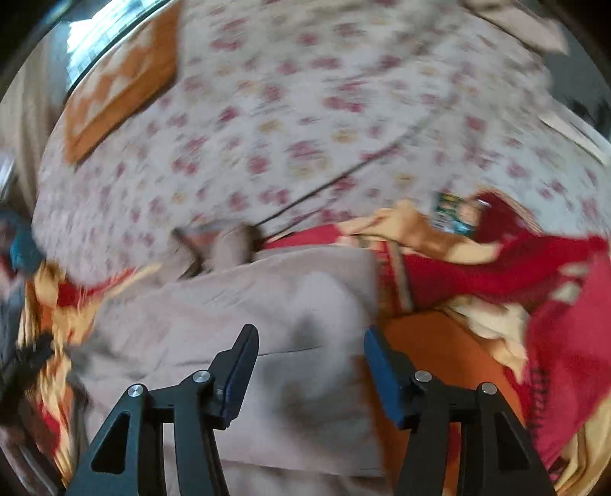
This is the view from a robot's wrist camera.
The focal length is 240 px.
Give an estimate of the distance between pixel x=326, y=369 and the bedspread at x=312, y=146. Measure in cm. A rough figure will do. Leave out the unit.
27
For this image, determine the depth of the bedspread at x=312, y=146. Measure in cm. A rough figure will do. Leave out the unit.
28
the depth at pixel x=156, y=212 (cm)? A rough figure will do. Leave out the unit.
33
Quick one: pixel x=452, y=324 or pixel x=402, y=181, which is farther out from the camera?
pixel x=402, y=181
